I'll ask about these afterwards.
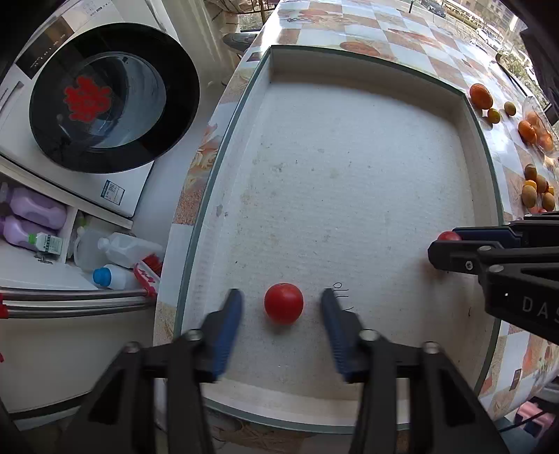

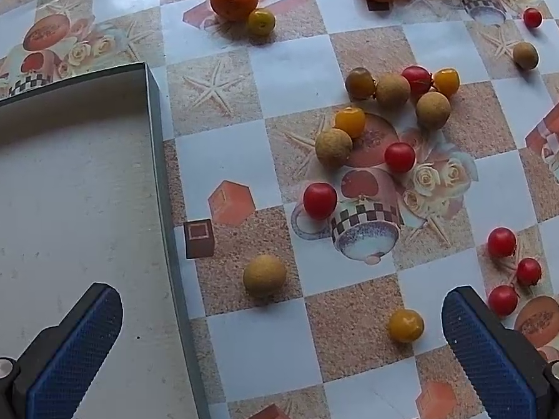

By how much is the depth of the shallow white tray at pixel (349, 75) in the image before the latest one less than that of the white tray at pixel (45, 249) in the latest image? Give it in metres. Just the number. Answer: 0.079
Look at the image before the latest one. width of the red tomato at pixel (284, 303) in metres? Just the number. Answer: 0.022
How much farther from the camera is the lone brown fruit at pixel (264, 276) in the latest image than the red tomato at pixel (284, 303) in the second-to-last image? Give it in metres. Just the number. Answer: 0.117
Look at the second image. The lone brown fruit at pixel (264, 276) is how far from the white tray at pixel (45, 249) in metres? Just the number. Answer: 0.165
